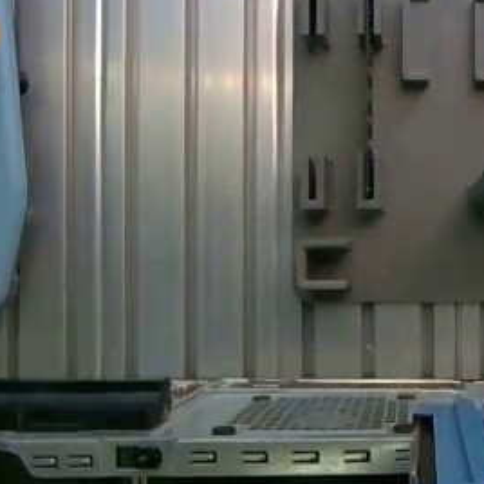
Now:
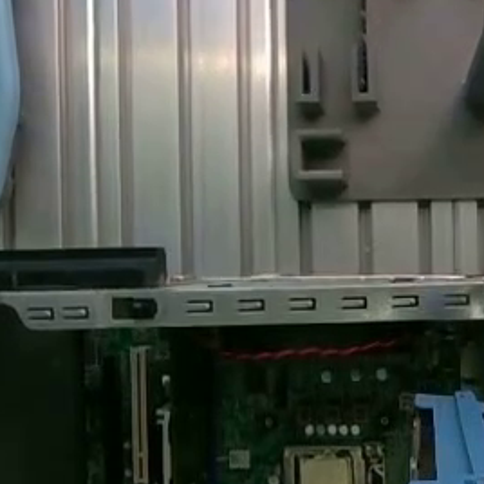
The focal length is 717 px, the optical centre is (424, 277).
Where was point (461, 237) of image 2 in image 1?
[463, 337]
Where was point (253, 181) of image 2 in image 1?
[257, 280]
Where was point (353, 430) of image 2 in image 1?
out of view
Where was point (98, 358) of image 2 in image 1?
hidden
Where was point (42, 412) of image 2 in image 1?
out of view
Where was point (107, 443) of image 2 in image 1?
out of view
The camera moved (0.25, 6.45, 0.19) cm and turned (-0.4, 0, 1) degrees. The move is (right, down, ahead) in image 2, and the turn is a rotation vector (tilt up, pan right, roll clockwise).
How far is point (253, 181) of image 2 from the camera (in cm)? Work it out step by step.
Same point in image 1: (257, 280)
Lens distortion: small
With the camera's turn undone = (257, 280) rotated by (0.4, 0, -1) degrees = (257, 278)
Disparity in y = 278 − 181 = 97 px
Pixels from centre = 278 − 277 = 1 px
Depth = (focal length × move down − pixels from centre × move ahead) / disparity = (717 × 6.45 − 1 × 0.19) / 97 = (4624.65 − 0.19) / 97 = 4624.46 / 97 = 47.7 cm
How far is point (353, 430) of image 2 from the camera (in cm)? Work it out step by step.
Same point in image 1: out of view, so can't triangulate
Depth by eye ≈ 45.5 cm
